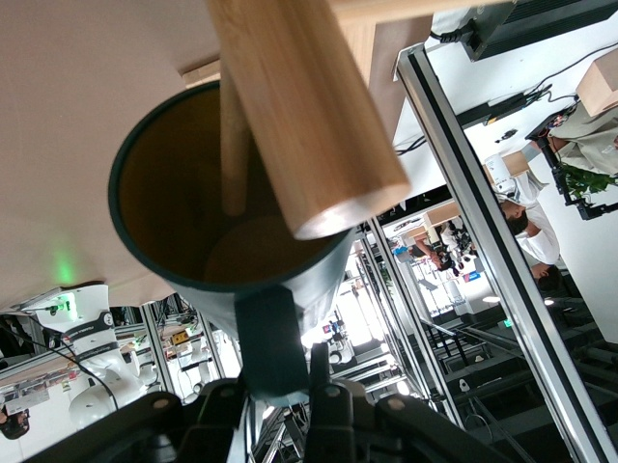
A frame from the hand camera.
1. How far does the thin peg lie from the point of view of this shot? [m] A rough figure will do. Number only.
0.13
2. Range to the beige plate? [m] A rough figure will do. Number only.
Not in frame
